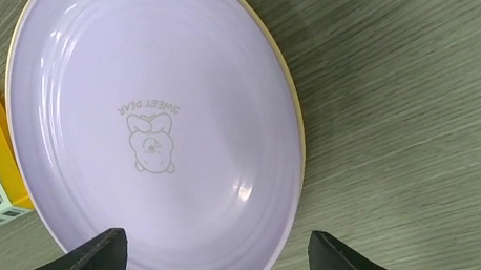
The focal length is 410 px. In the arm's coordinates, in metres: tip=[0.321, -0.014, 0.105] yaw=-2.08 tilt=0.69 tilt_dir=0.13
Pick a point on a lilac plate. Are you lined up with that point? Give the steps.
Lilac plate: pixel (159, 125)
Going straight down, the gripper lands at: (274, 186)
Offset right in the picture ≈ -0.075 m
Offset up in the picture ≈ 0.021 m
Picture right, in the arm's axes = (cos(yaw), sin(yaw)) = (cos(-2.08), sin(-2.08)) = (-0.487, -0.873)
Picture up, in the arm's axes = (-sin(yaw), cos(yaw)) = (0.873, -0.487)
Move = offset right * picture right + offset up * picture up = -0.075 * (-0.487, -0.873) + 0.021 * (0.873, -0.487) = (0.055, 0.055) m
New position = tip + move = (0.321, -0.014) + (0.055, 0.055) = (0.376, 0.041) m
Length of the move = sqrt(0.055^2 + 0.055^2) = 0.078 m
Lined up (within 0.02 m)? 0.078 >= 0.02, so no
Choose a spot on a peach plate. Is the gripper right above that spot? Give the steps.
Peach plate: pixel (296, 135)
Going straight down, the gripper lands at: (274, 186)
Offset right in the picture ≈ 0.012 m
Offset up in the picture ≈ 0.028 m
Picture right, in the arm's axes = (cos(yaw), sin(yaw)) = (cos(-2.08), sin(-2.08)) = (-0.487, -0.873)
Picture up, in the arm's axes = (-sin(yaw), cos(yaw)) = (0.873, -0.487)
Move = offset right * picture right + offset up * picture up = 0.012 * (-0.487, -0.873) + 0.028 * (0.873, -0.487) = (0.019, -0.024) m
New position = tip + move = (0.321, -0.014) + (0.019, -0.024) = (0.340, -0.038) m
Length of the move = sqrt(0.019^2 + (-0.024)^2) = 0.031 m
Lined up (within 0.02 m)? 0.031 >= 0.02, so no
